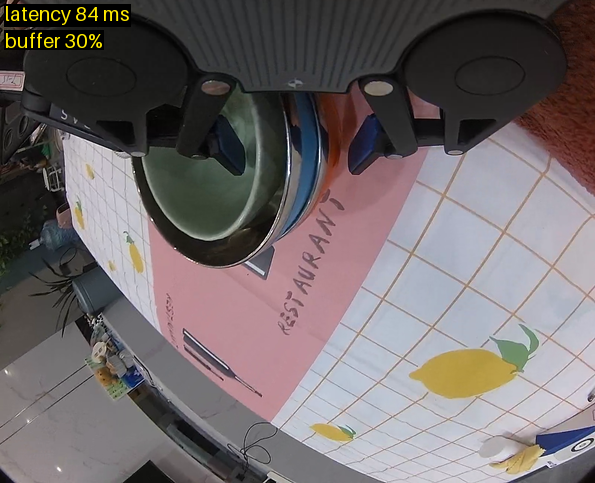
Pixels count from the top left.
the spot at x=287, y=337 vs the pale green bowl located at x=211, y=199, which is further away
The spot at x=287, y=337.
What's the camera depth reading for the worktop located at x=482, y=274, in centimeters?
15.9 cm.
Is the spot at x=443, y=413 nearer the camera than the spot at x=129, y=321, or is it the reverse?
The spot at x=443, y=413.
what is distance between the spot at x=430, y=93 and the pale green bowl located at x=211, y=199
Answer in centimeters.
13.4 cm.
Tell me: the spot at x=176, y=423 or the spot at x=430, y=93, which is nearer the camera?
The spot at x=430, y=93.
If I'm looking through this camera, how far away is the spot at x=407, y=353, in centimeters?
21.6 cm.
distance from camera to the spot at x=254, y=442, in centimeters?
106.5 cm.
